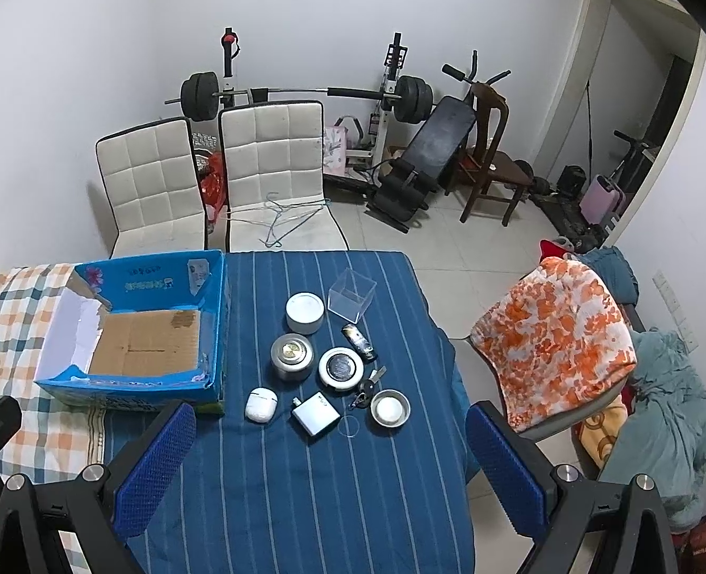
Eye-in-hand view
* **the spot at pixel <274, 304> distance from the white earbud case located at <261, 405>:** 21.1cm
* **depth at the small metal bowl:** 48.9cm
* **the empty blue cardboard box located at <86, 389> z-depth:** 33.9cm
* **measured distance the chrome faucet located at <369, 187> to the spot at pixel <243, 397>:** No chrome faucet visible
